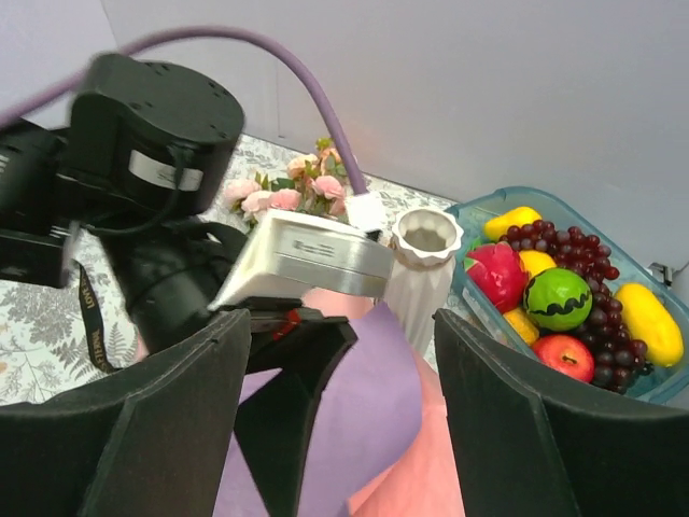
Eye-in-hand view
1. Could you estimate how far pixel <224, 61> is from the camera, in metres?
0.833 meters
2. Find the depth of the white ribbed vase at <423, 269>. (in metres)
0.420 meters
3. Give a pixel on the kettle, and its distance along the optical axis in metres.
not in frame
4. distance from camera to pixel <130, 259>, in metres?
0.217 meters
